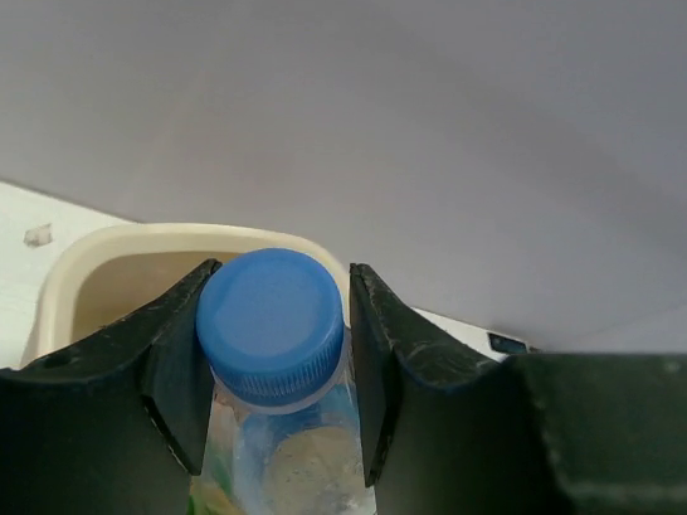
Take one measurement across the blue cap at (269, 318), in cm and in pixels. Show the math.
Real size ~ 3.7 cm
Opposite edges: (269, 249), (269, 406)
Size in pixels = 406 - 249 = 157 px
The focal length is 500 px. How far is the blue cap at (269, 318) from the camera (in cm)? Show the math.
Depth = focal length * real size / size in pixels = 500 * 3.7 / 157 = 11.8 cm
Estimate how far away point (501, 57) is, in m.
0.399
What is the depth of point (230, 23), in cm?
37.0
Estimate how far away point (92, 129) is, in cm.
45.8
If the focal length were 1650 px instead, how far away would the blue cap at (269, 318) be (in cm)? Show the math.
Depth = focal length * real size / size in pixels = 1650 * 3.7 / 157 = 38.9 cm
